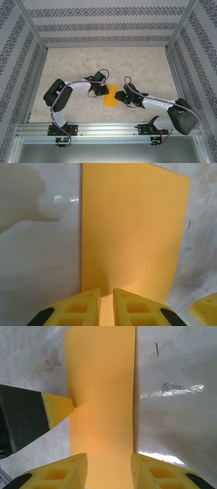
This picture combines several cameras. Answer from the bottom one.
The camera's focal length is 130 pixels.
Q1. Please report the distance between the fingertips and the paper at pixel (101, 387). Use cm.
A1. That's about 7.2cm.

